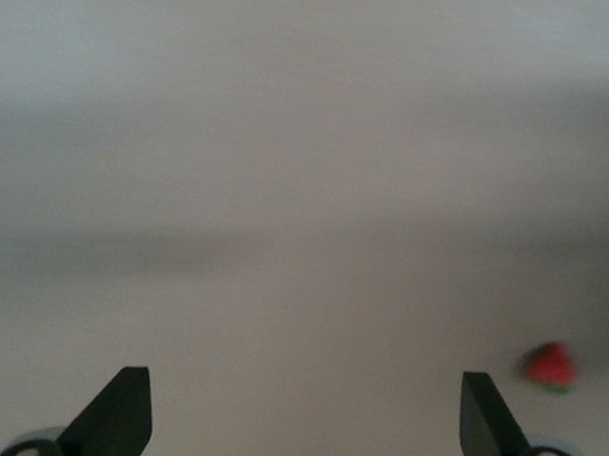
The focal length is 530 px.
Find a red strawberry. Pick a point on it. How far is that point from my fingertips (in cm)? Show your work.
Where the fingertips would meet: at (306, 401), depth ≈ 16.4 cm
Red strawberry: at (548, 366), depth ≈ 39.8 cm
Forward = object depth − fingertip depth = 39.8 − 16.4 = 23.4 cm
Right of the fingertips ≈ 16.8 cm
Down from the fingertips ≈ 6.3 cm
Total distance = √(forward² + right² + down²) = √(23.4² + 16.8² + 6.3²) = 29.5 cm
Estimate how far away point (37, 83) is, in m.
0.344
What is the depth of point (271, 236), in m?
0.376
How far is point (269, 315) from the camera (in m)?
0.391
